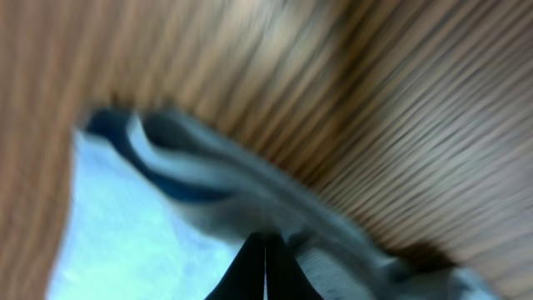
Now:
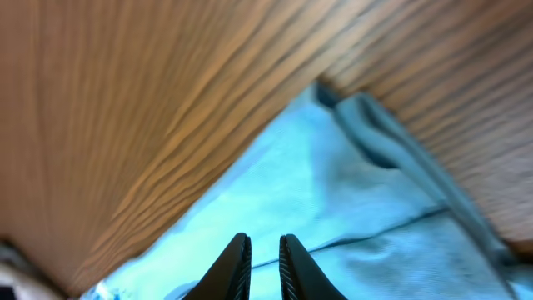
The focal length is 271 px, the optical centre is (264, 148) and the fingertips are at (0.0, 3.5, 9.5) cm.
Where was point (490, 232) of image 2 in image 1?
[372, 246]
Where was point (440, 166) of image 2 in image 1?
[298, 183]
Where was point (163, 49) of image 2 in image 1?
out of view
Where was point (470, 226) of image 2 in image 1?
[346, 247]
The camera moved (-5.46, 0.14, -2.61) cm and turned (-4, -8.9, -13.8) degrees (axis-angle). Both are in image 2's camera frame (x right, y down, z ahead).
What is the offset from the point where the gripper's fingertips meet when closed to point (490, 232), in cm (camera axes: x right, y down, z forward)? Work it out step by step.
Match in image 1: (372, 246)
Lens distortion: small
With the camera's turn undone = (372, 246) rotated by (4, 8.9, 13.8) degrees = (394, 260)
Disparity in x = 394 - 490 = -96 px
Pixels from centre = 394 - 264 = 130 px
Depth = (focal length × move right - pixels from centre × move ahead) / disparity = (271 × (-5.46) - 130 × (-2.61)) / (-96) = (-1479.66 - (-339.3)) / (-96) = -1140.36 / (-96) = 11.9 cm
Right of the camera ≈ 10.1 cm
Down from the camera ≈ 3.7 cm
From the fingertips = (right, down, depth) - fingertips = (10.1, 3.7, 11.9) - (0.0, 3.5, 9.5) = (10.1, 0.2, 2.4) cm
Between the fingers? no
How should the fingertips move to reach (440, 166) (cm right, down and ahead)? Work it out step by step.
Match in image 1: (298, 183)
Lens distortion: small
With the camera's turn undone = (298, 183) rotated by (4, 8.9, 13.8) degrees = (334, 177)
Disparity in x = 334 - 440 = -106 px
Pixels from centre = 334 - 264 = 70 px
Depth = (focal length × move right - pixels from centre × move ahead) / disparity = (271 × (-5.46) - 70 × (-2.61)) / (-106) = (-1479.66 - (-182.7)) / (-106) = -1296.96 / (-106) = 12.2 cm
Right of the camera = (x - centre x) × depth / focal length = (440 - 264) × 12.2 / 271 = 7.9 cm
Down from the camera = (y - centre y) × depth / focal length = (166 - 148) × 12.2 / 271 = 0.8 cm
From the fingertips = (right, down, depth) - fingertips = (7.9, 0.8, 12.2) - (0.0, 3.5, 9.5) = (7.9, -2.7, 2.7) cm
Between the fingers? no
